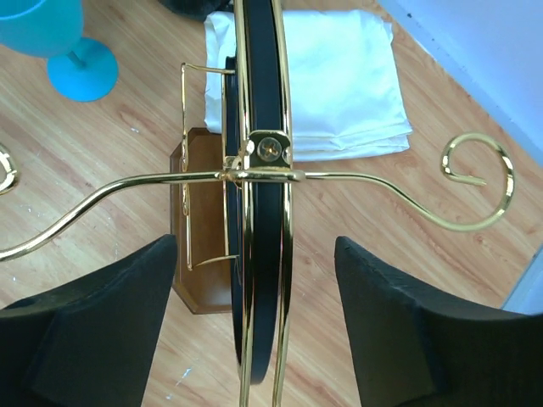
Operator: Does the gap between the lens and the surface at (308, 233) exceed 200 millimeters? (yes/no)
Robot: yes
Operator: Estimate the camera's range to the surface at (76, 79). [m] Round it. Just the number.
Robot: 0.37
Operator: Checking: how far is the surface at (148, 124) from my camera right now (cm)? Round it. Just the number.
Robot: 39
